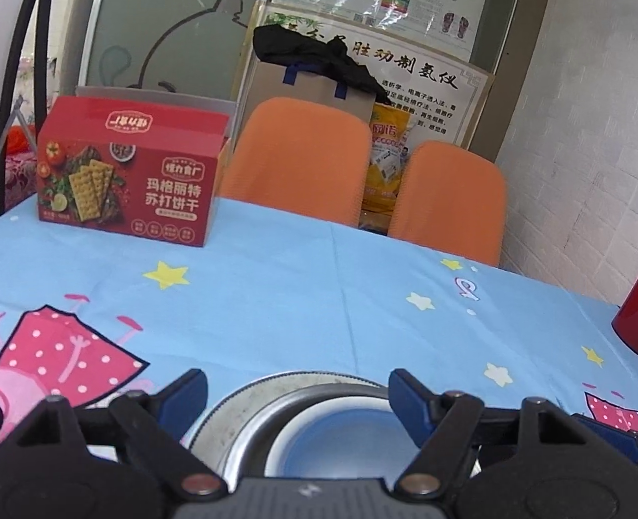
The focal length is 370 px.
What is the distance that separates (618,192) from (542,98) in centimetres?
58.3

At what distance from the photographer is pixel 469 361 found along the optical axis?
36.9 centimetres

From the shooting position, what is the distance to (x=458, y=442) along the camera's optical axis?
72mm

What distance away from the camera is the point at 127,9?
1151mm

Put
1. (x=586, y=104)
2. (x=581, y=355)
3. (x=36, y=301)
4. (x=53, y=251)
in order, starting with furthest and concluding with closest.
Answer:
(x=586, y=104) → (x=581, y=355) → (x=53, y=251) → (x=36, y=301)

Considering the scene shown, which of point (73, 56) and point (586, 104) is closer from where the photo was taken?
point (586, 104)

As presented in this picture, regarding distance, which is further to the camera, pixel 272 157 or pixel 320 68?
pixel 320 68

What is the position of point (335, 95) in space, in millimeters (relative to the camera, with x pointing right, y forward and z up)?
(57, 1176, 554)

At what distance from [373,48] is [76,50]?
1287 millimetres

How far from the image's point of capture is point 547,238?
1029mm

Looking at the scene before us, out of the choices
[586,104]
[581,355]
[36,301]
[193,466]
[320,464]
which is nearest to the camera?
[193,466]

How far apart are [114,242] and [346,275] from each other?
28.2 cm

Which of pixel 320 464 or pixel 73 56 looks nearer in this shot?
pixel 320 464

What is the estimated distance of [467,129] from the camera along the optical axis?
55.05 inches

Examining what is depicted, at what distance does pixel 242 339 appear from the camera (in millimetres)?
308

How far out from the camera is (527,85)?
1.233m

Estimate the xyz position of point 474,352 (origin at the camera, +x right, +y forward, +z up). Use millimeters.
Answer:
(176, 386, -102)

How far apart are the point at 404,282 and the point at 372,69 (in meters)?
1.115

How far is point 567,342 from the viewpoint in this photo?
466mm

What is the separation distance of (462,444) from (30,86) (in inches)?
80.83

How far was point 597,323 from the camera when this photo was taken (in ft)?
1.860

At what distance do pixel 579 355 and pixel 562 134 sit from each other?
0.908 meters

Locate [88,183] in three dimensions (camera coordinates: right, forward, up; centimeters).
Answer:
(-26.5, 36.5, 9.1)
